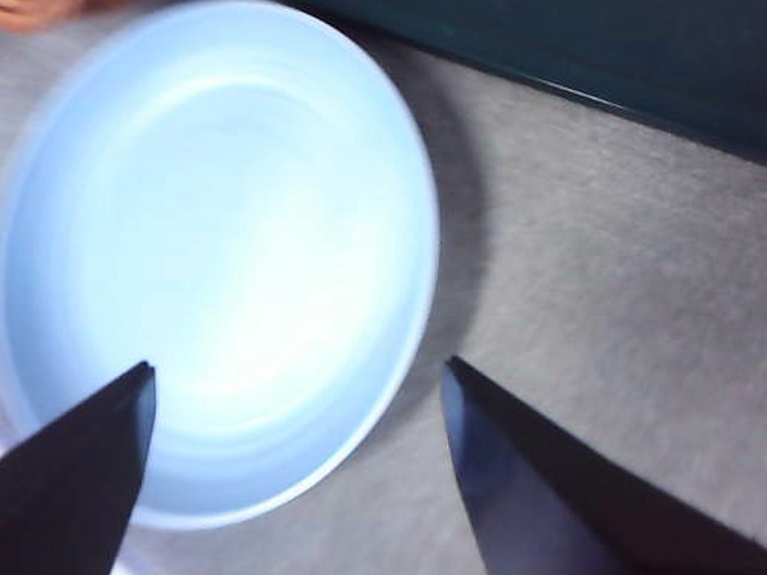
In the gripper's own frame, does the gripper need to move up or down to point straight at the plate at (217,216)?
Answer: down
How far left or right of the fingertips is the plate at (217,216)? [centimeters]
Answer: 3.5 cm left
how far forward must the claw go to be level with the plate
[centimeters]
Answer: 16.3 cm
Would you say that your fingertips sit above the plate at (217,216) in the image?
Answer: no
